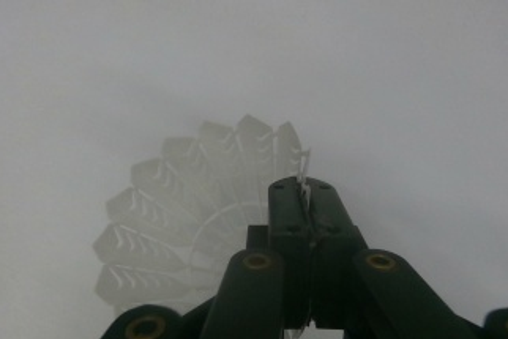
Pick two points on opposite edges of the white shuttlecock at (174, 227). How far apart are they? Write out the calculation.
Actual span ~ 12.6 cm
Opposite edges: (115, 309), (254, 119)
Apparent span = sqrt((254 - 115)**2 + (309 - 119)**2) = 235 px
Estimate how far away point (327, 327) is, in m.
0.079
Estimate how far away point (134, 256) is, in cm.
15.8
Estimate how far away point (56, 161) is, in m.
0.185
